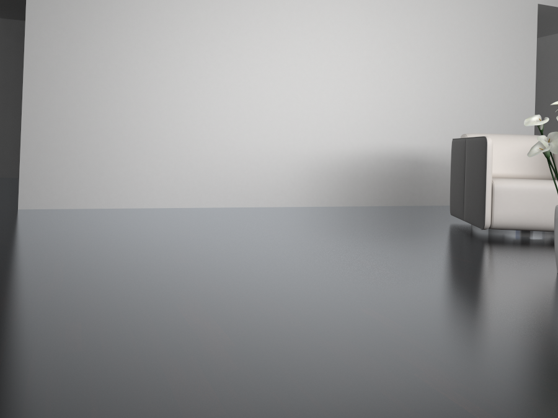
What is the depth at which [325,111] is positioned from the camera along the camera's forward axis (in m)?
5.10

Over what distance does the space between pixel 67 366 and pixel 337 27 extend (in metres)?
4.38

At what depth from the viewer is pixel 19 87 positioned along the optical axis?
7.70 metres

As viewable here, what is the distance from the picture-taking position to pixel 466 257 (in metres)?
2.87

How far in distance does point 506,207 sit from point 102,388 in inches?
117

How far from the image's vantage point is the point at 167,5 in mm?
4457

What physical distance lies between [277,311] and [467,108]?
457 cm

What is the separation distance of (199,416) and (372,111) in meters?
4.49

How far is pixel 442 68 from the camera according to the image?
5.52m

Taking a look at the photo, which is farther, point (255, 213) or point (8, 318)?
point (255, 213)

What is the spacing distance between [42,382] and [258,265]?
4.42ft

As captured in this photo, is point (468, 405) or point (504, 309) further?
point (504, 309)

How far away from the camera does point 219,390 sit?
49.0 inches

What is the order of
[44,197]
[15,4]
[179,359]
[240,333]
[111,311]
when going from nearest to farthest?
[179,359] → [240,333] → [111,311] → [44,197] → [15,4]

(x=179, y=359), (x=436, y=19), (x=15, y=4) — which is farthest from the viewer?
(x=15, y=4)

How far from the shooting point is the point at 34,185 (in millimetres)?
4270

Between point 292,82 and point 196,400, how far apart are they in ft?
13.4

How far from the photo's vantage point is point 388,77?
5.31 metres

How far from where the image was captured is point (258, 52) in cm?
480

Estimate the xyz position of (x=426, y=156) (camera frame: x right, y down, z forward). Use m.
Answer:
(1.52, -0.53, 5.57)

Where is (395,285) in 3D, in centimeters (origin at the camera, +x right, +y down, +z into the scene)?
(47, 30, 223)

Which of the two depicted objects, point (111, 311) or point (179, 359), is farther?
point (111, 311)

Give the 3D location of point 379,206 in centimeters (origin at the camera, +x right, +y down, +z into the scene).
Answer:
(99, -3, 539)
